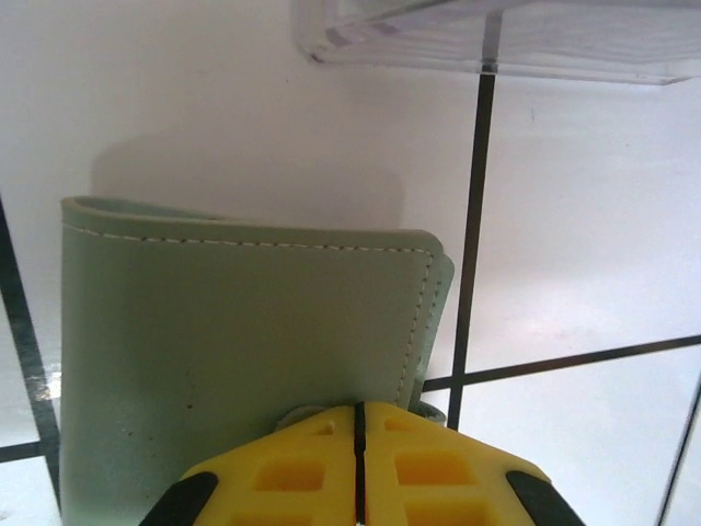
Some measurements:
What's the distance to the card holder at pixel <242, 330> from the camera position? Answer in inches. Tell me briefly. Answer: In this image, the depth of the card holder at pixel <242, 330> is roughly 3.1in.
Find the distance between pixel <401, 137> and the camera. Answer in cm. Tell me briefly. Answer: Seen from the camera, pixel <401, 137> lies at a depth of 9.5cm.
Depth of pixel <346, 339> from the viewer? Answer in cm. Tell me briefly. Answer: Pixel <346, 339> lies at roughly 8.5cm from the camera.
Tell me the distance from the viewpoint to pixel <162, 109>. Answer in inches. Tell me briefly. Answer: Relative to the camera, pixel <162, 109> sits at a depth of 3.2in.
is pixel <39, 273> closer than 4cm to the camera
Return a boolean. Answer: false
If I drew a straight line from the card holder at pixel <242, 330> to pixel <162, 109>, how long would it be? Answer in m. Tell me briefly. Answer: The distance from the card holder at pixel <242, 330> to pixel <162, 109> is 0.044m.
